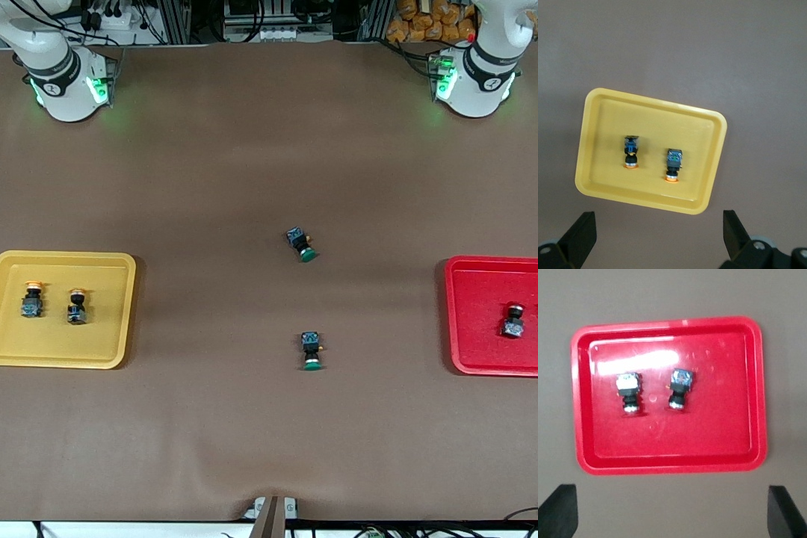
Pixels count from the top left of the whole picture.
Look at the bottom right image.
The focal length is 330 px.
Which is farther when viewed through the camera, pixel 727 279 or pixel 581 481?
pixel 581 481

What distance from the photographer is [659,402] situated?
0.595m

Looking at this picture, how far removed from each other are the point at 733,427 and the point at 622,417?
20.4cm

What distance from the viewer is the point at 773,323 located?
55.9 centimetres

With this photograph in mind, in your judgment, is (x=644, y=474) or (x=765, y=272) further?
(x=644, y=474)

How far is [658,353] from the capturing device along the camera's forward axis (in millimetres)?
587

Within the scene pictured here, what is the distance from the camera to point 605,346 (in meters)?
0.598

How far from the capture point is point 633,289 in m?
0.584

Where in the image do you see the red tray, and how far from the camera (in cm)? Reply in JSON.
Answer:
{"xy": [728, 417], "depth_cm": 58.2}

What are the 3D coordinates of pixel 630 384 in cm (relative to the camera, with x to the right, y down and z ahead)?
(-7.2, -3.4, 56.8)

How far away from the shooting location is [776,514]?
0.135 m

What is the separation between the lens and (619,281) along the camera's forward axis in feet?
1.921

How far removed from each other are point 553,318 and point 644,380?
0.677 feet

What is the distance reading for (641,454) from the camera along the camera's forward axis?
1.991ft

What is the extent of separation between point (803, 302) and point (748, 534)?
43.0cm

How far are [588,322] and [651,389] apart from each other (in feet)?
0.556

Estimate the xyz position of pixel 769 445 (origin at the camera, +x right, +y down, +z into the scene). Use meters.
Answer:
(0.173, 0.075, 0.579)
